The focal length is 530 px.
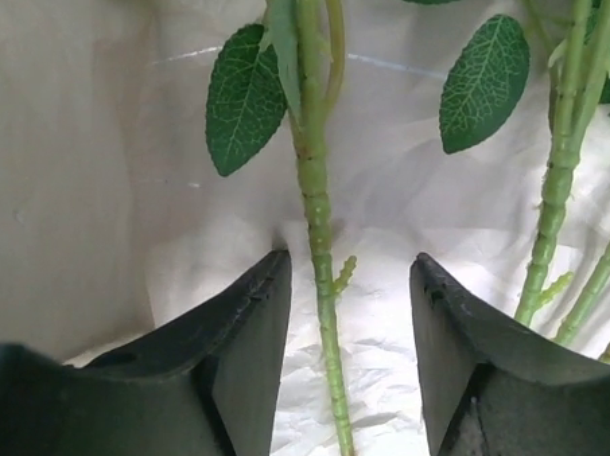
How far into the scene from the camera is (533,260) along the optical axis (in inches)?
5.41

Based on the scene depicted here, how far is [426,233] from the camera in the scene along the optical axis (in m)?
0.15

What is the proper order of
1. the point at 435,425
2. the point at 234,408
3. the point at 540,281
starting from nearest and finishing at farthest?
the point at 234,408
the point at 435,425
the point at 540,281

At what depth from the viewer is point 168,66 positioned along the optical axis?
4.74 inches

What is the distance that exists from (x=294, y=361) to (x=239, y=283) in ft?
0.19

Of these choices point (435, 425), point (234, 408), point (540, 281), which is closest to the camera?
point (234, 408)

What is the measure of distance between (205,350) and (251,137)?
48 mm

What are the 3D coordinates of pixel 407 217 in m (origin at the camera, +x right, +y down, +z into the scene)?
(0.029, -0.003, 0.145)

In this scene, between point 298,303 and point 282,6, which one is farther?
point 298,303

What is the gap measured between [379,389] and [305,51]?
118 mm

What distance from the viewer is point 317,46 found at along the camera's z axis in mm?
106

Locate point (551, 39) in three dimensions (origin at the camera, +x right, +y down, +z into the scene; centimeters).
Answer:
(5.8, -4.5, 11.7)

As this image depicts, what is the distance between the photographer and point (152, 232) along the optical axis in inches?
5.59

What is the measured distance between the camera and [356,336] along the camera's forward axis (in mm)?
165

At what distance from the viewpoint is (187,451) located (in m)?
0.07

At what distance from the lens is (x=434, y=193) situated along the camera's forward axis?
142 mm

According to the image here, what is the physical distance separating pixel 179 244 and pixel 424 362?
0.231 feet

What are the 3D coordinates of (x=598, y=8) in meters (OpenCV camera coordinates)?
(0.063, -0.047, 0.103)

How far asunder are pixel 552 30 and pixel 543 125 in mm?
27

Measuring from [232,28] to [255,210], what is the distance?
0.05 meters

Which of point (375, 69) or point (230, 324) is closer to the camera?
point (230, 324)

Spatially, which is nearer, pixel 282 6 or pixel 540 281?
pixel 282 6

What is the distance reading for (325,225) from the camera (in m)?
0.13
